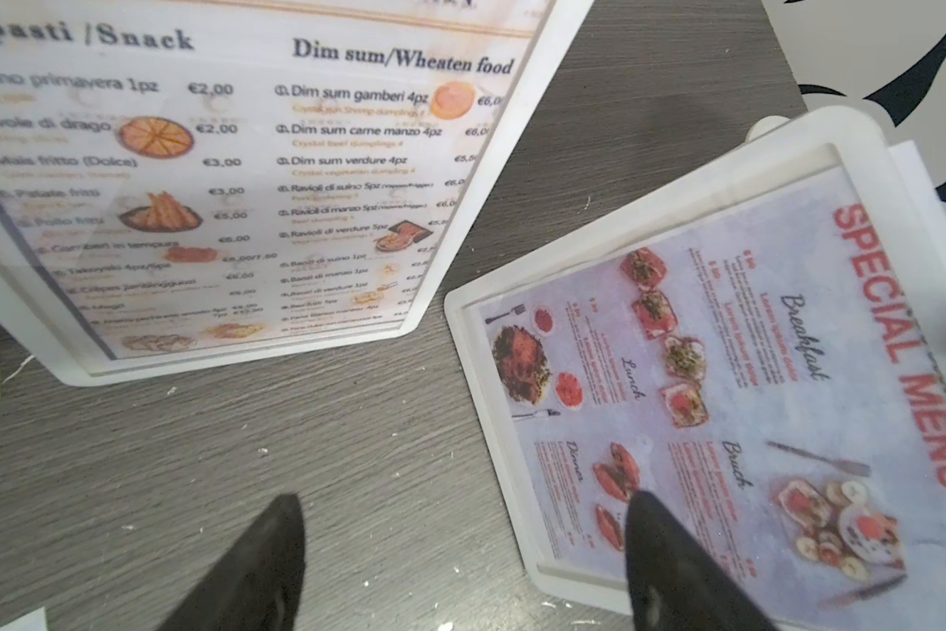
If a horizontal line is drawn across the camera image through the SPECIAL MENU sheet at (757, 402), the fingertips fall below it.
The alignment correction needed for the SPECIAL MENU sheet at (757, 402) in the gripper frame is 10.7 cm right and 3.4 cm down.
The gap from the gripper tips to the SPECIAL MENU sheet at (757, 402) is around 13.1 cm.
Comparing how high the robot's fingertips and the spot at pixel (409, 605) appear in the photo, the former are higher.
